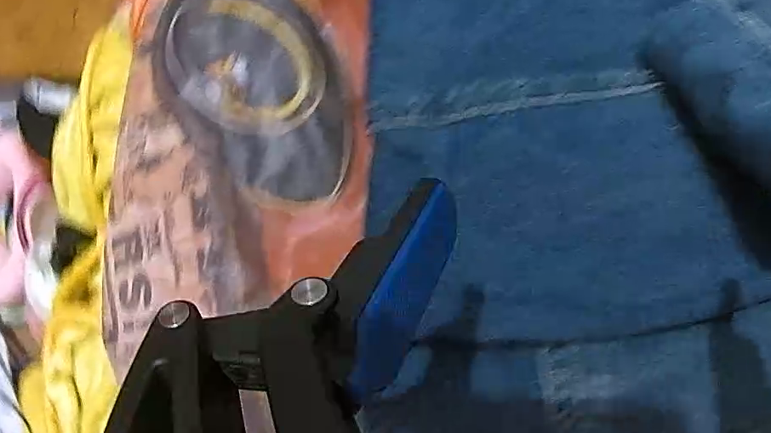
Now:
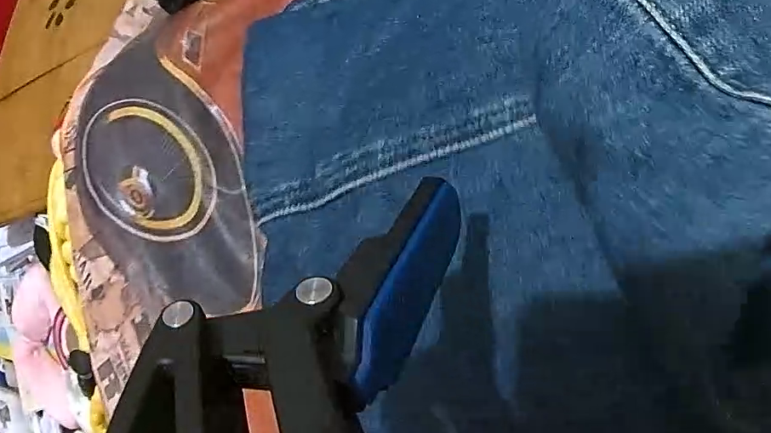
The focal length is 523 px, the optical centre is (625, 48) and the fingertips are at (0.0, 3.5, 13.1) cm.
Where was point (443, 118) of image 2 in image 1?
[568, 75]
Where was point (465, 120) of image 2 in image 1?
[585, 79]
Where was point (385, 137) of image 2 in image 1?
[521, 77]
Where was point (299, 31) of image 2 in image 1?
out of view
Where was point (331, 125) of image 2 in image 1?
[462, 62]
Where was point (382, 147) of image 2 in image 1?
[519, 85]
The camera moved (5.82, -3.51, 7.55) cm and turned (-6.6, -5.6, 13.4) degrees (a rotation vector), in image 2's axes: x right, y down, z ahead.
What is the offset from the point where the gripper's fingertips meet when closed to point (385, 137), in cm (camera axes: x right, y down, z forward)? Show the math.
Match in image 1: (521, 77)
Lens distortion: too large to triangulate
Depth ≈ 16.3 cm
Right of the camera ≈ -8.2 cm
Down from the camera ≈ 3.0 cm
From the fingertips = (right, down, depth) - fingertips = (-8.2, 3.0, 16.3) - (0.0, 3.5, 13.1) = (-8.2, -0.5, 3.2) cm
Would closing now pinch that exact spot? no
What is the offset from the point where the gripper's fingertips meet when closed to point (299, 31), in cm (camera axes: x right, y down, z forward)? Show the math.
Match in image 1: out of view, so can't triangulate
Depth ≈ 20.2 cm
Right of the camera ≈ -14.7 cm
Down from the camera ≈ -0.8 cm
From the fingertips = (right, down, depth) - fingertips = (-14.7, -0.8, 20.2) - (0.0, 3.5, 13.1) = (-14.7, -4.3, 7.1) cm
Would closing now pinch that exact spot? no
